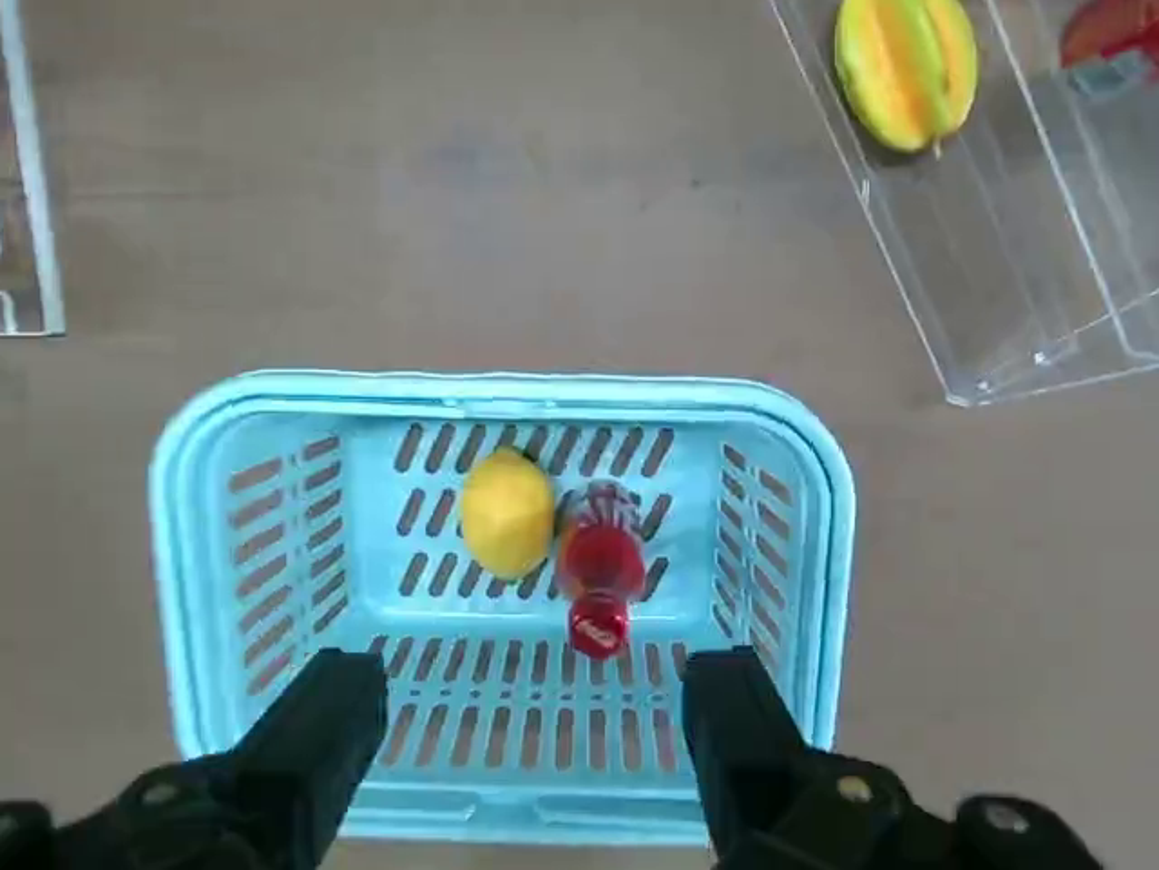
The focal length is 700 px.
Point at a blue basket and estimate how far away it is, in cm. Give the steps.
Pixel: (491, 385)
Edge pixels: (158, 604), (846, 611)
Size in the image = sqrt((846 - 158)**2 + (611 - 604)**2) = 688 px
Real size ~ 32.3 cm
Depth = focal length * real size / size in the image = 700 * 32.3 / 688 = 32.9 cm
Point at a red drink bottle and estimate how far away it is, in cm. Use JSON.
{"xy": [598, 553], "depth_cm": 37.9}
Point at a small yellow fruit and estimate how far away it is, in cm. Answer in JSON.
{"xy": [509, 513], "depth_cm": 44.5}
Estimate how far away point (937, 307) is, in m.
0.472
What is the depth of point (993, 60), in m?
0.441
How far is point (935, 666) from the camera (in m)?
0.524
